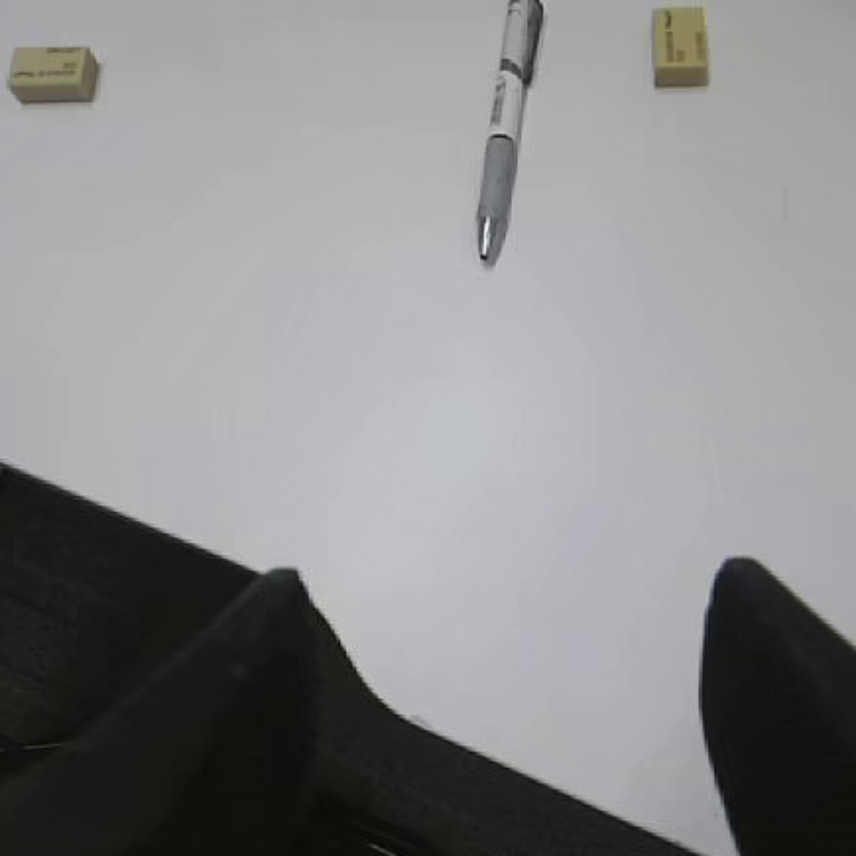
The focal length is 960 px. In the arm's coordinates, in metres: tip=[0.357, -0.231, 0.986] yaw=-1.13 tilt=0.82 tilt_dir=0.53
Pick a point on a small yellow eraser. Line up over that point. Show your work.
Small yellow eraser: pixel (681, 48)
Where the gripper would land: (557, 755)
Gap right in the image ≈ 0.059 m
Gap up in the image ≈ 0.277 m
Image right, in the arm's axes = (cos(yaw), sin(yaw)) = (cos(-1.13), sin(-1.13)) = (0.427, -0.904)
Image up, in the arm's axes = (-sin(yaw), cos(yaw)) = (0.904, 0.427)
Move = gap right * image right + gap up * image up = 0.059 * (0.427, -0.904) + 0.277 * (0.904, 0.427) = (0.276, 0.065) m
New position = tip + move = (0.357, -0.231) + (0.276, 0.065) = (0.633, -0.166) m
Length of the move = sqrt(0.276^2 + 0.065^2) = 0.284 m
Already lined up (within 0.02 m)? 0.284 >= 0.02, so no
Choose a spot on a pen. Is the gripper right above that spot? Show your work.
Pen: pixel (492, 207)
Where the gripper would land: (557, 755)
Gap right in the image ≈ -0.020 m
Gap up in the image ≈ 0.204 m
Image right, in the arm's axes = (cos(yaw), sin(yaw)) = (cos(-1.13), sin(-1.13)) = (0.427, -0.904)
Image up, in the arm's axes = (-sin(yaw), cos(yaw)) = (0.904, 0.427)
Move = gap right * image right + gap up * image up = -0.020 * (0.427, -0.904) + 0.204 * (0.904, 0.427) = (0.176, 0.105) m
New position = tip + move = (0.357, -0.231) + (0.176, 0.105) = (0.533, -0.126) m
Length of the move = sqrt(0.176^2 + 0.105^2) = 0.205 m
Lined up (within 0.02 m)? 0.205 >= 0.02, so no
